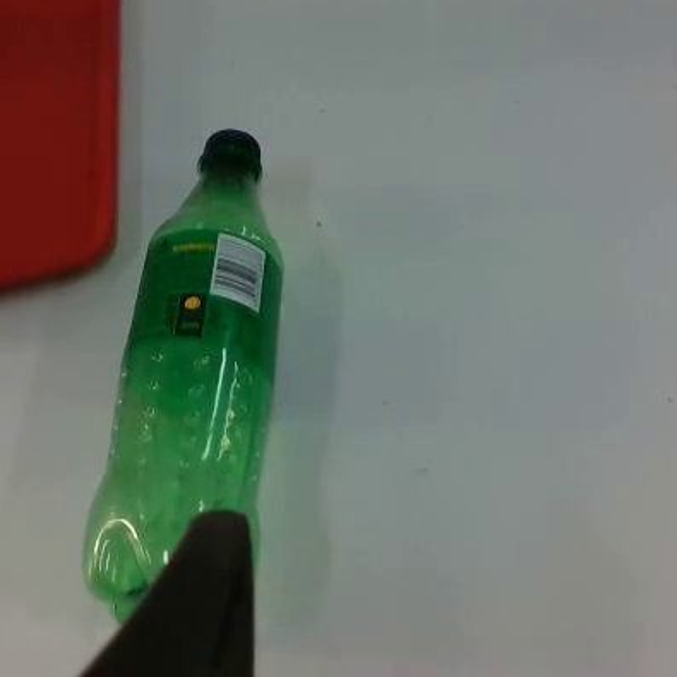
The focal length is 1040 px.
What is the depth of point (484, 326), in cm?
48.9
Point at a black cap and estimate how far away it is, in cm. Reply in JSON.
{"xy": [228, 146], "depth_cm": 50.7}
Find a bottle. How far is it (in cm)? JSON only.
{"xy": [191, 420], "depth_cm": 38.7}
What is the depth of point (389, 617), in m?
0.400
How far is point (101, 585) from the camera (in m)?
0.371
